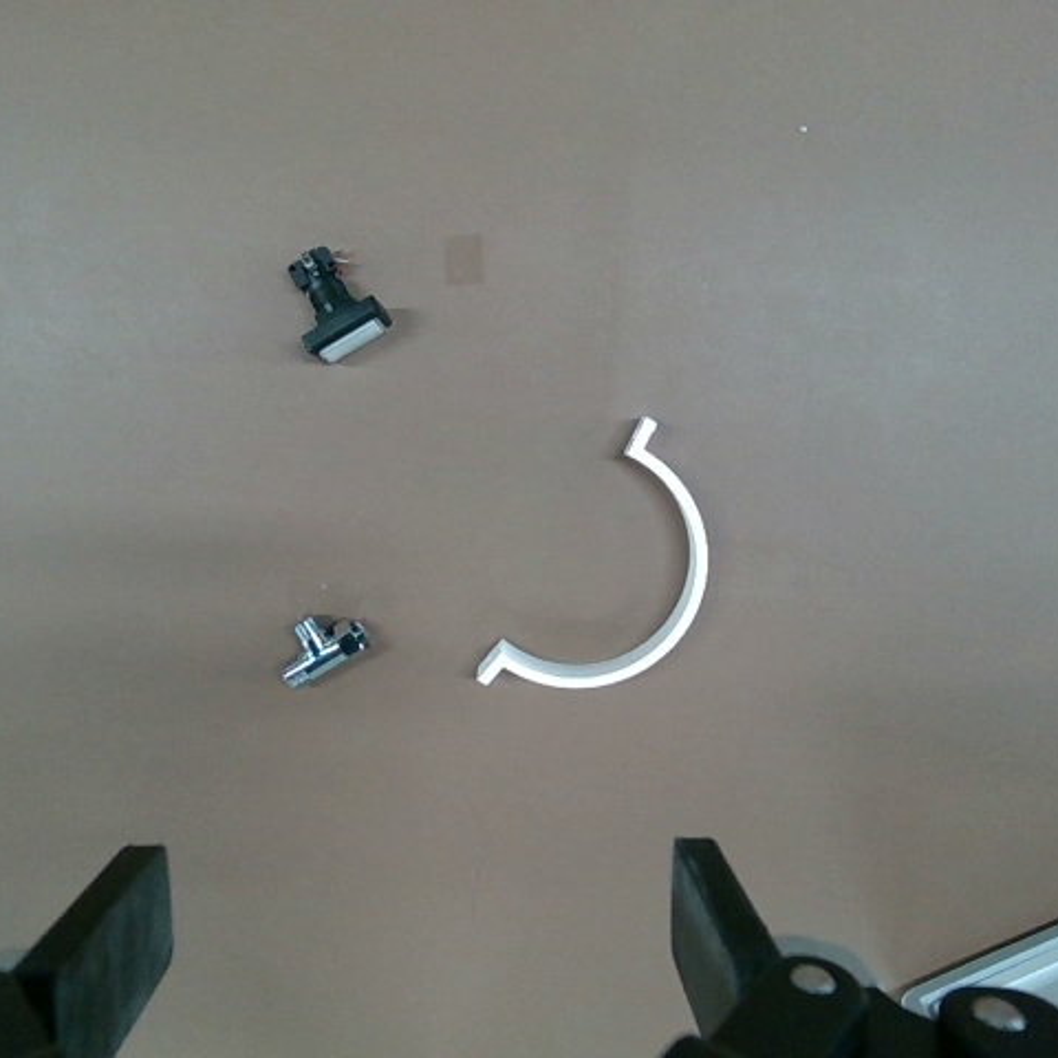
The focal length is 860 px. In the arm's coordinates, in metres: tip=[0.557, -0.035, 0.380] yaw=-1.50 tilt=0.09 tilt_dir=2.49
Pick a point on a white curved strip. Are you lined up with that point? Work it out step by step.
White curved strip: pixel (508, 660)
Spot straight below the gripper: (497, 544)
Gap right in the image ≈ 0.007 m
Gap up in the image ≈ -0.072 m
Image right, in the arm's axes = (cos(yaw), sin(yaw)) = (cos(-1.50), sin(-1.50)) = (0.071, -0.997)
Image up, in the arm's axes = (-sin(yaw), cos(yaw)) = (0.997, 0.071)
Move = gap right * image right + gap up * image up = 0.007 * (0.071, -0.997) + (-0.072) * (0.997, 0.071) = (-0.071, -0.012) m
New position = tip + move = (0.557, -0.035) + (-0.071, -0.012) = (0.486, -0.047) m
Length of the move = sqrt((-0.071)^2 + (-0.012)^2) = 0.072 m
Lined up (within 0.02 m)? 0.072 >= 0.02, so no
